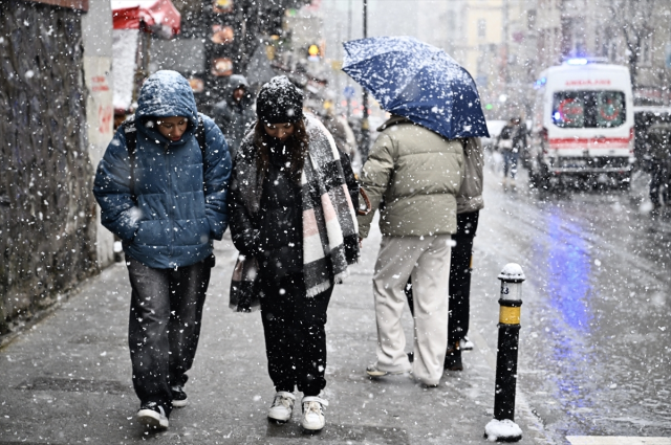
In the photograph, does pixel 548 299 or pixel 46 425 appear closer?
pixel 46 425

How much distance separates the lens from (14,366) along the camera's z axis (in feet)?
20.4

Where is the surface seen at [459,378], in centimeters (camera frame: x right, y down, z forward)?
(83, 104, 638)

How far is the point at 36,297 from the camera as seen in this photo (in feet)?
24.8

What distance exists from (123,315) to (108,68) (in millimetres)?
3355

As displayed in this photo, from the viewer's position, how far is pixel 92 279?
9.41m

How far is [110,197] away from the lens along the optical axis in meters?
4.91

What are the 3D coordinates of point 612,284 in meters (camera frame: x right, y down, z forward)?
(2.96, 0.66, 10.22)

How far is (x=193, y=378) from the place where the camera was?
6.14 metres

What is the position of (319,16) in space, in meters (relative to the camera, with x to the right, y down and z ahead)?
(-1.16, -14.75, 68.38)

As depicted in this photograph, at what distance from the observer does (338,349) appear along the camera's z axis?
7.06 metres

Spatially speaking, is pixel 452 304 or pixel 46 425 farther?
pixel 452 304

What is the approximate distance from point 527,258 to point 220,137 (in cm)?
759

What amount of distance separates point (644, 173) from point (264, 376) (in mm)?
23019

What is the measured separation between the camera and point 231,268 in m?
10.6

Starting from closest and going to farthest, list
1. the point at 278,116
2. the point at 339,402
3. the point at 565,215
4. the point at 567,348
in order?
the point at 278,116 < the point at 339,402 < the point at 567,348 < the point at 565,215

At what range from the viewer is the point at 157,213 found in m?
4.97

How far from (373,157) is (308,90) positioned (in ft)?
78.7

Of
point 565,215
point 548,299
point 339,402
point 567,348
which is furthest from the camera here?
point 565,215

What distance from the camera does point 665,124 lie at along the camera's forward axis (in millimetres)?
19281

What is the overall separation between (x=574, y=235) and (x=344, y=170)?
10.0 m

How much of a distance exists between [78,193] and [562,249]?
674 centimetres

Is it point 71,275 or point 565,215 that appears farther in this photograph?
point 565,215
